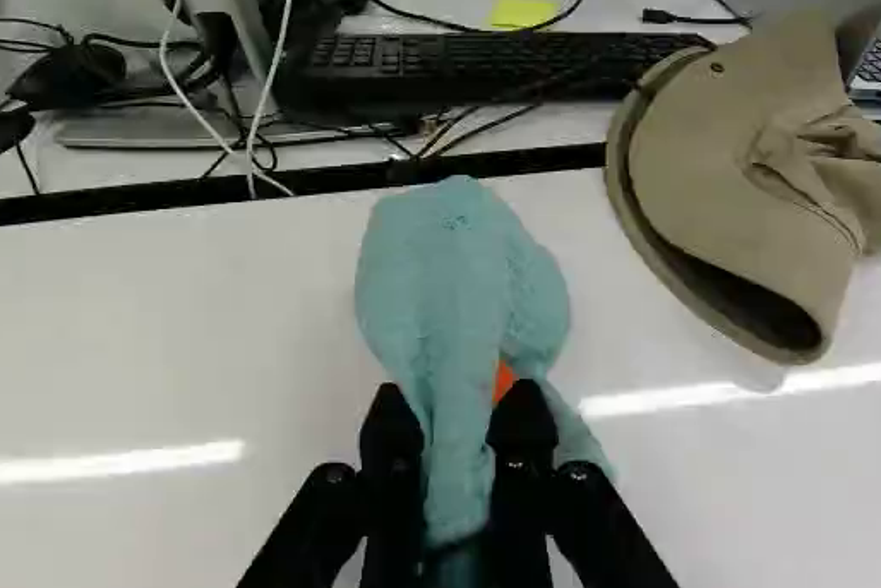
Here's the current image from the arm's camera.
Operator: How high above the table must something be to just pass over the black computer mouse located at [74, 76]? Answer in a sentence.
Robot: Measured up from the table, the highest point of the black computer mouse located at [74, 76] is at 3.6 cm.
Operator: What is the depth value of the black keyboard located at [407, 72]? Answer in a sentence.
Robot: The black keyboard located at [407, 72] appears at a camera distance of 35.0 cm.
